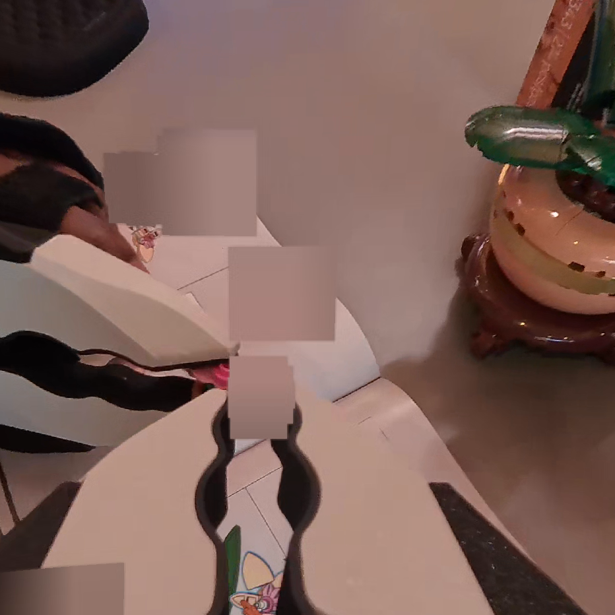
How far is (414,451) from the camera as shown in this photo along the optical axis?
225 mm

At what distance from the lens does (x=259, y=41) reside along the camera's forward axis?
1.396 feet

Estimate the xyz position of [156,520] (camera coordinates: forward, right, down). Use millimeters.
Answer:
(78, -25, 35)

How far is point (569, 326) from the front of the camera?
0.800 feet

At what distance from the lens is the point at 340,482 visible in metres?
0.09

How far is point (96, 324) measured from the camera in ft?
0.45

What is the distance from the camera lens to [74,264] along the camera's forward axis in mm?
137

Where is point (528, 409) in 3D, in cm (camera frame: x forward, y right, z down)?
(24.5, 9.8, 5.0)

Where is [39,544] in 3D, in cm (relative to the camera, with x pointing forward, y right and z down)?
(7.1, -4.1, 3.6)

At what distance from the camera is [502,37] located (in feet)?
1.43

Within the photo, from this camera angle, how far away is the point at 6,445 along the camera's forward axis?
0.18 metres

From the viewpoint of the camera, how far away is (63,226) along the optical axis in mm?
162
